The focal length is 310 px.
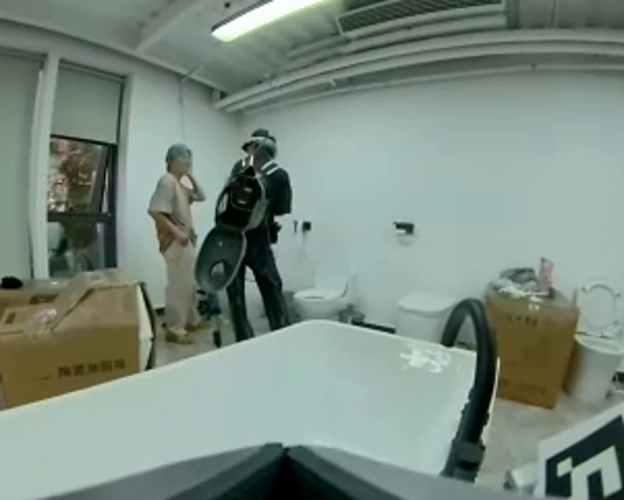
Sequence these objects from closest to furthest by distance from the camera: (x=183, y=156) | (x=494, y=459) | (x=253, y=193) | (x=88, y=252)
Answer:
1. (x=494, y=459)
2. (x=253, y=193)
3. (x=183, y=156)
4. (x=88, y=252)

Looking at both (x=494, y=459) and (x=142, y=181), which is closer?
(x=494, y=459)

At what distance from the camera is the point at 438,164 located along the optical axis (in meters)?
2.74

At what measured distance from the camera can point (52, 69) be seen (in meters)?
2.08

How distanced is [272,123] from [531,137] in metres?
2.75

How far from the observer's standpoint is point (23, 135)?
205.9 cm

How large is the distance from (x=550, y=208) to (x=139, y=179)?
3766mm

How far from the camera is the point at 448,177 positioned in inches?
106.05

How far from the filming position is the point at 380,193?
303.7 centimetres

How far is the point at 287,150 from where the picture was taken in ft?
11.86

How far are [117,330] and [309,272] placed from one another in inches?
90.97

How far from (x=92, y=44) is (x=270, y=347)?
10.789 ft

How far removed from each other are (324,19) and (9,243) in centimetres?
338.9

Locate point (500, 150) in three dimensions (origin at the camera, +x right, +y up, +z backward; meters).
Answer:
(1.599, 0.869, -2.452)

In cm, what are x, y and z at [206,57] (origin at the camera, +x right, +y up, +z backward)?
(-109.5, 211.7, -304.5)

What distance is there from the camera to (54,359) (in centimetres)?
118.0

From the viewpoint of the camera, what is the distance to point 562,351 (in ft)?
5.03

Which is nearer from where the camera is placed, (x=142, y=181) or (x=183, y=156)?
(x=183, y=156)

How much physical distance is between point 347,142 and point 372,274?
139.4cm

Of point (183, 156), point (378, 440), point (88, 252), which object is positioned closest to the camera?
point (378, 440)

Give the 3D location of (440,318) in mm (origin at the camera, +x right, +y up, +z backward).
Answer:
(942, -482, -2166)

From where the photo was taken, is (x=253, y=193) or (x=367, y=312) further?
(x=367, y=312)

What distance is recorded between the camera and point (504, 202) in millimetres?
2447
